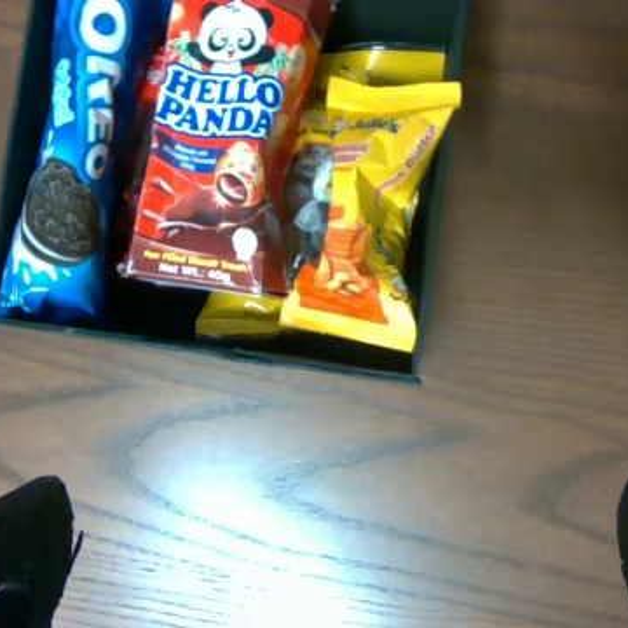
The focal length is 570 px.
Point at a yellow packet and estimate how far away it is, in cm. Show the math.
Position in the image: (348, 302)
Edges: (346, 336), (392, 88)
Size in pixels = sqrt((392 - 346)^2 + (336 - 88)^2) = 252 px
True size: about 10.6 cm
Distance from the camera = focal length * true size / size in pixels = 570 * 10.6 / 252 = 24.0 cm
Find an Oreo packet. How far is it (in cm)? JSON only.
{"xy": [107, 28], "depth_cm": 24.9}
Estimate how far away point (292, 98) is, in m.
0.24
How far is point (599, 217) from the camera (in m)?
0.31
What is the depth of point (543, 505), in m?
0.30
